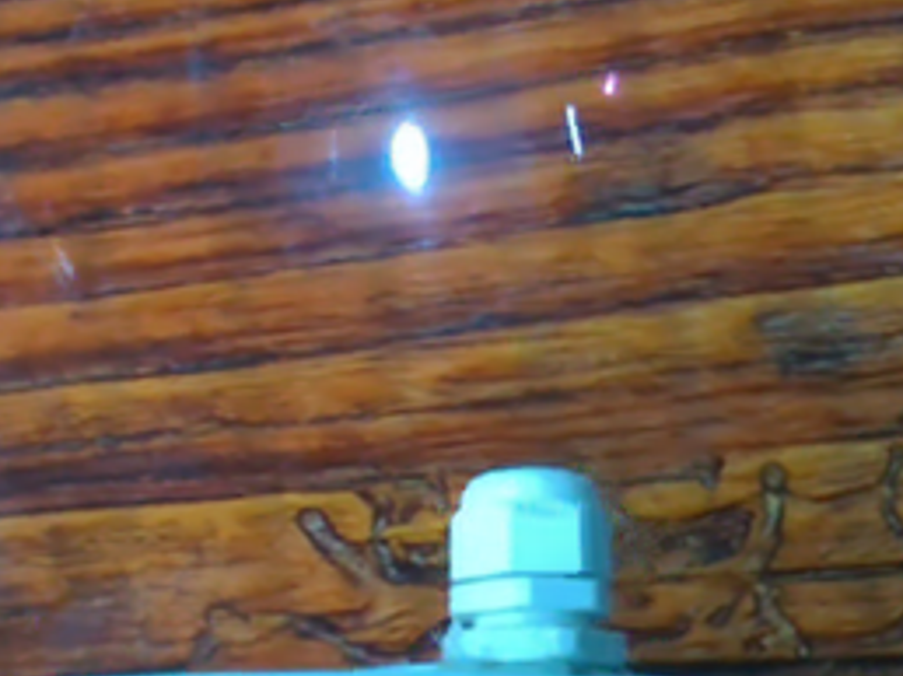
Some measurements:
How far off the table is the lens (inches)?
~16.9 in

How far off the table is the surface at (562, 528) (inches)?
~6.7 in

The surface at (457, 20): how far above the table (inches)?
~0.0 in

